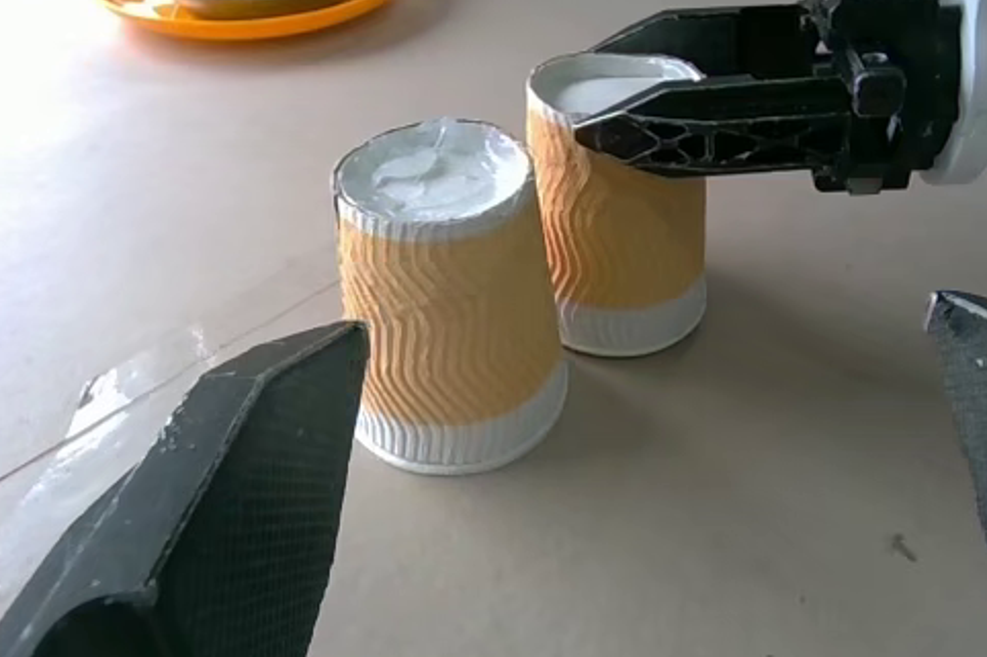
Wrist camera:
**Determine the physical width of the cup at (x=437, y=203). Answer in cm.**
Close to 5.8 centimeters.

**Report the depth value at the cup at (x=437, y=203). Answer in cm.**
Roughly 21.1 centimeters.

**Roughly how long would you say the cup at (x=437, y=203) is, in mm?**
Probably 104 millimeters.

